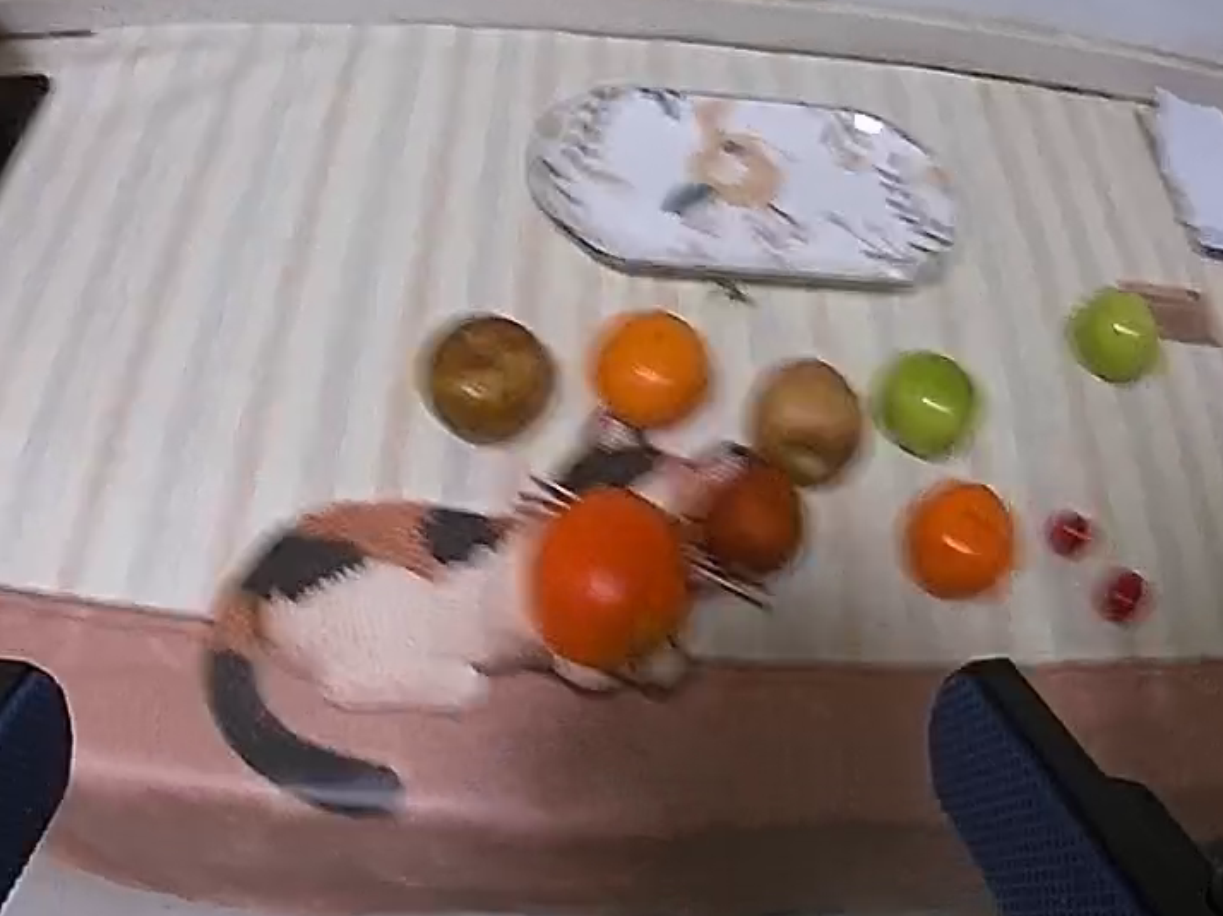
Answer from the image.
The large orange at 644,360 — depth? approximately 53.8 centimeters
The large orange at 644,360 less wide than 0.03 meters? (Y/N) N
